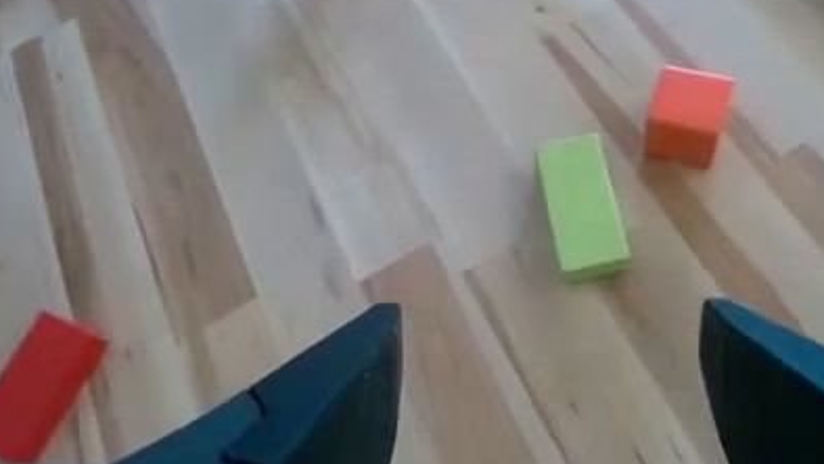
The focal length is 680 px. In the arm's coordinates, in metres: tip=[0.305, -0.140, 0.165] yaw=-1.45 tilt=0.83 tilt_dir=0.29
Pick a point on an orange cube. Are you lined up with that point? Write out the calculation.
Orange cube: at (689, 111)
Spot straight below the gripper: (604, 457)
Offset right in the image ≈ 0.045 m
Offset up in the image ≈ 0.132 m
Image right, in the arm's axes = (cos(yaw), sin(yaw)) = (cos(-1.45), sin(-1.45)) = (0.121, -0.993)
Image up, in the arm's axes = (-sin(yaw), cos(yaw)) = (0.993, 0.121)
Move = offset right × image right + offset up × image up = 0.045 × (0.121, -0.993) + 0.132 × (0.993, 0.121) = (0.137, -0.029) m
Goal = tip + move = (0.305, -0.140) + (0.137, -0.029) = (0.442, -0.169) m
Distance to move = √(0.137² + (-0.029)²) = 0.140 m
Lined up (within 0.02 m)? 0.140 ≥ 0.02, so no
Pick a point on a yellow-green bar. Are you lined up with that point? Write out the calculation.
Yellow-green bar: at (584, 207)
Spot straight below the gripper: (604, 457)
Offset right in the image ≈ -0.001 m
Offset up in the image ≈ 0.099 m
Image right, in the arm's axes = (cos(yaw), sin(yaw)) = (cos(-1.45), sin(-1.45)) = (0.121, -0.993)
Image up, in the arm's axes = (-sin(yaw), cos(yaw)) = (0.993, 0.121)
Move = offset right × image right + offset up × image up = -0.001 × (0.121, -0.993) + 0.099 × (0.993, 0.121) = (0.098, 0.013) m
Goal = tip + move = (0.305, -0.140) + (0.098, 0.013) = (0.403, -0.127) m
Distance to move = √(0.098² + 0.013²) = 0.099 m
Lined up (within 0.02 m)? 0.099 ≥ 0.02, so no
